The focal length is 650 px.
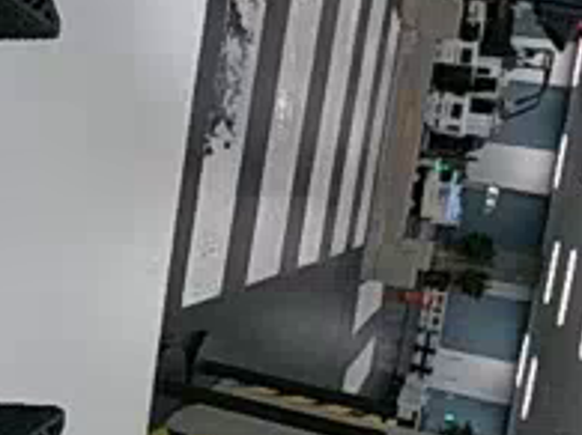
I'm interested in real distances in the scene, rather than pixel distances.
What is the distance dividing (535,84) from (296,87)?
1074.8 centimetres

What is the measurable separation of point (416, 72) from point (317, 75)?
12.080ft

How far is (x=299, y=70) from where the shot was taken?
3539mm

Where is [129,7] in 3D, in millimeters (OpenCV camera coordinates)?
(-141, -185, 569)

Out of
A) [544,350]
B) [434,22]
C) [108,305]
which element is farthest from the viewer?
[544,350]

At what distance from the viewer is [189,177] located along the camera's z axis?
247.7 cm

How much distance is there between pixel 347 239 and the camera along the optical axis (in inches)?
222.80

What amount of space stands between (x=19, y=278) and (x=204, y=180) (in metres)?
2.129

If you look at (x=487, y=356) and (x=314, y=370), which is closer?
(x=314, y=370)

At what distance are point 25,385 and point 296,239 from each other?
11.685 feet

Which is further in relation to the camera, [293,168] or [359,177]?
[359,177]

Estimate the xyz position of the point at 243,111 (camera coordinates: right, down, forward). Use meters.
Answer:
(-0.210, -0.469, 2.869)

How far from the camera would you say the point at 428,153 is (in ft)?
30.931

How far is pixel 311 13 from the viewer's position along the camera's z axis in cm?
356.2

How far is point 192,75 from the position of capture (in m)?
0.699

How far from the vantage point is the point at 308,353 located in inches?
196.28

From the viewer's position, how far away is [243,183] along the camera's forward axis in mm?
3026

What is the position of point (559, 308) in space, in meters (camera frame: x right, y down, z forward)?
(4.504, 1.526, 10.784)

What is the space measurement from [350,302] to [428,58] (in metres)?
3.159

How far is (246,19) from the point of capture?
2714 millimetres

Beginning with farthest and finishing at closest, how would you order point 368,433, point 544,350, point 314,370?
point 544,350 → point 314,370 → point 368,433

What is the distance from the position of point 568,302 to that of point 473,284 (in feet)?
12.614
